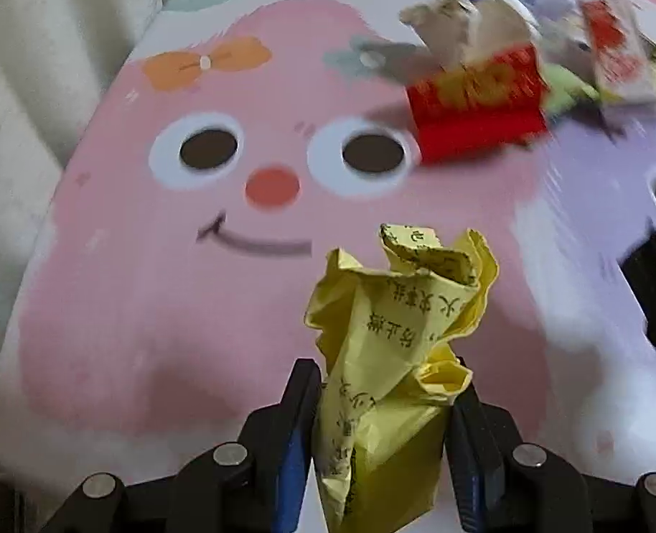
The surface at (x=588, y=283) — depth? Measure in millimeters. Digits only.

245

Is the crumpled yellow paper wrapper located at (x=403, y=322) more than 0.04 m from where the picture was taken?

yes

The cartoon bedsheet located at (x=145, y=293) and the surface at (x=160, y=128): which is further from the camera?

surface at (x=160, y=128)

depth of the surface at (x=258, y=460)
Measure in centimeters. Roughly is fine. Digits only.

8

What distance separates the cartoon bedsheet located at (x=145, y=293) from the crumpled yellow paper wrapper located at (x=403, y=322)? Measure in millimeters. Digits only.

194

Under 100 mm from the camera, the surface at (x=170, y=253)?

no

